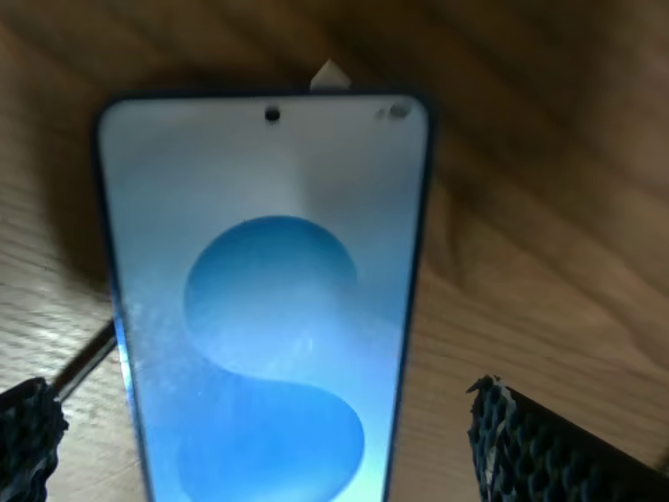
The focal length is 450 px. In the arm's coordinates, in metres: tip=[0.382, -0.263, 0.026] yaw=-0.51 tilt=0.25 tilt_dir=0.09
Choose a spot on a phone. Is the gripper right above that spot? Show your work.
Phone: at (262, 187)
Spot straight below the gripper: (256, 381)
Error right in the image ≈ 0.001 m
Error up in the image ≈ 0.045 m
Image right, in the arm's axes = (cos(yaw), sin(yaw)) = (cos(-0.51), sin(-0.51)) = (0.873, -0.488)
Image up, in the arm's axes = (-sin(yaw), cos(yaw)) = (0.488, 0.873)
Move = error right × image right + error up × image up = 0.001 × (0.873, -0.488) + 0.045 × (0.488, 0.873) = (0.023, 0.039) m
Target = tip + move = (0.382, -0.263) + (0.023, 0.039) = (0.405, -0.224) m
Distance to move = √(0.023² + 0.039²) = 0.045 m
Lined up (within 0.02 m)? 0.045 ≥ 0.02, so no
